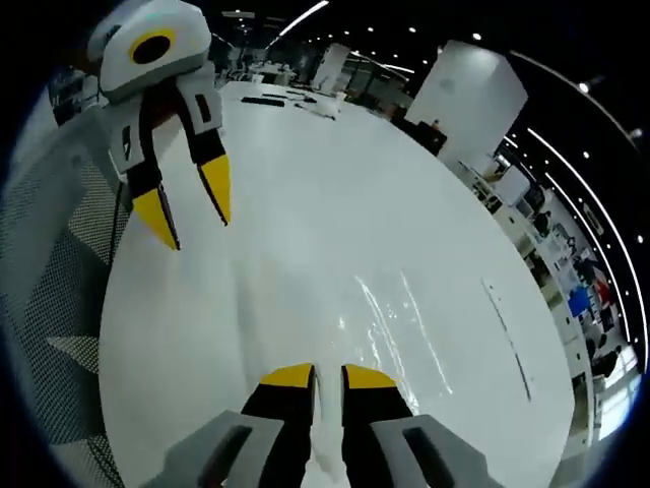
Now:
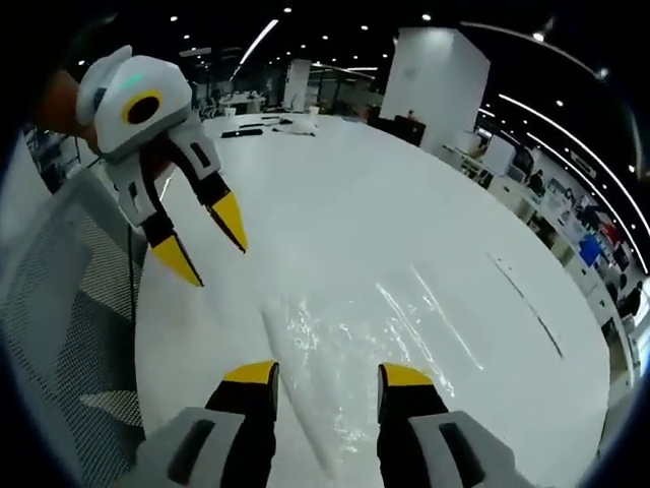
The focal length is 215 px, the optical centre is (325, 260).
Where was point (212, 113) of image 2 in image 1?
[239, 77]
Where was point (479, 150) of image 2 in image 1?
[494, 176]
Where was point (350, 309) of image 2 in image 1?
[330, 303]
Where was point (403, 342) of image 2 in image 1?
[377, 349]
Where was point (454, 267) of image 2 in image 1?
[444, 284]
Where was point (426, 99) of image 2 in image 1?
[454, 112]
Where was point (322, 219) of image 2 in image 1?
[322, 203]
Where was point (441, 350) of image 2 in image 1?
[413, 365]
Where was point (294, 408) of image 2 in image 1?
hidden
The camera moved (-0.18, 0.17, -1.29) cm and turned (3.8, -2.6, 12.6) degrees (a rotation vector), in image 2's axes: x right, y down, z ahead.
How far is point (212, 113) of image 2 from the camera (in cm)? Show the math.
Match in image 1: (239, 77)
Lens distortion: too large to triangulate
Depth by eye ~ 324.3 cm
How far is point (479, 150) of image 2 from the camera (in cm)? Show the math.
Match in image 1: (494, 176)
Lens distortion: too large to triangulate
Depth by eye ~ 173.5 cm
